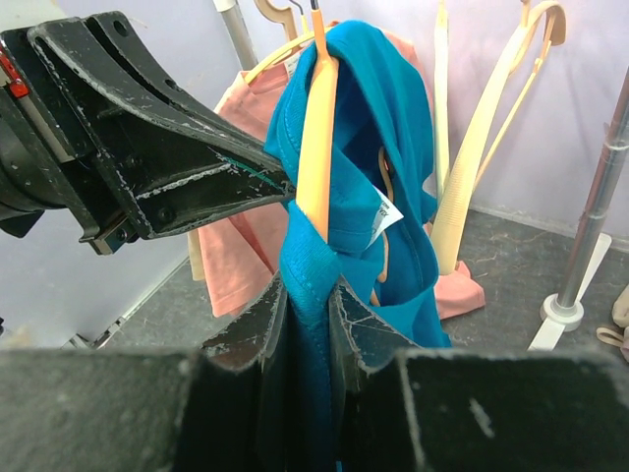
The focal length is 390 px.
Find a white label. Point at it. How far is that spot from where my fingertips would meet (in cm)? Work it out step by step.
Where the fingertips would meet: at (309, 280), depth ≈ 14.9 cm
White label: at (387, 215), depth ≈ 18.1 cm
Forward = object depth - fingertip depth = 18.1 - 14.9 = 3.2 cm
Right of the fingertips ≈ 3.6 cm
Down from the fingertips ≈ -2.7 cm
Straight-line distance = √(forward² + right² + down²) = √(3.2² + 3.6² + (-2.7)²) = 5.5 cm
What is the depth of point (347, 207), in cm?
17.3
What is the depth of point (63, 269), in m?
0.800
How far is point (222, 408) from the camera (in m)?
0.043
